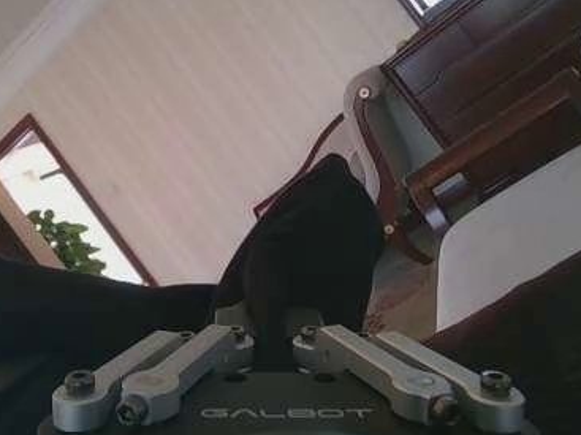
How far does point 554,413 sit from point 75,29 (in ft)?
12.833

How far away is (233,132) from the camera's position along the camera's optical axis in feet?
12.285

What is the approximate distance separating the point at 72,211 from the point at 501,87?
2.920m

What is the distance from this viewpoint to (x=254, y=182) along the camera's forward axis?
12.485 feet

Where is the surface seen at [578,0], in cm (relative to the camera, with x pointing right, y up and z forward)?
(123.2, 93.3, 270.8)

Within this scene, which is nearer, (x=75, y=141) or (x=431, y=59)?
(x=431, y=59)

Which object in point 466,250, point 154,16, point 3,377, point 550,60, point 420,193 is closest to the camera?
point 3,377

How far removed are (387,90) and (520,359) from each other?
106.36 inches

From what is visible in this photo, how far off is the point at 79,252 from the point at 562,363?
4.533 metres

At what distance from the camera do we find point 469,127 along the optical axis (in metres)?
2.972

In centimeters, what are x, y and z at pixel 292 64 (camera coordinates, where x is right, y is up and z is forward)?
(0.8, 88.6, 354.8)

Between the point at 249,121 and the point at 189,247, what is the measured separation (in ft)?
3.079

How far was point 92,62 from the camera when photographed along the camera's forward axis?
382.5 cm

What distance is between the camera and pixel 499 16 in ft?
9.201

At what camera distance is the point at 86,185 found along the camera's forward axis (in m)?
4.099

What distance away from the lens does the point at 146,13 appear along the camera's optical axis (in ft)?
11.981

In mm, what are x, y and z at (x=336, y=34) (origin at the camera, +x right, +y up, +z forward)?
(255, 1027, 3443)

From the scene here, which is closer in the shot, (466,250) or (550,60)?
(466,250)

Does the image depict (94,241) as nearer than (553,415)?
No

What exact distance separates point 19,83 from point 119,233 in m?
1.222

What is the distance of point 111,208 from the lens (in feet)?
13.409

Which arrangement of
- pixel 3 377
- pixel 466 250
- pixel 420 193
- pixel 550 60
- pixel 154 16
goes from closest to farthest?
1. pixel 3 377
2. pixel 466 250
3. pixel 420 193
4. pixel 550 60
5. pixel 154 16

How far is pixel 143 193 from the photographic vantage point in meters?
4.003
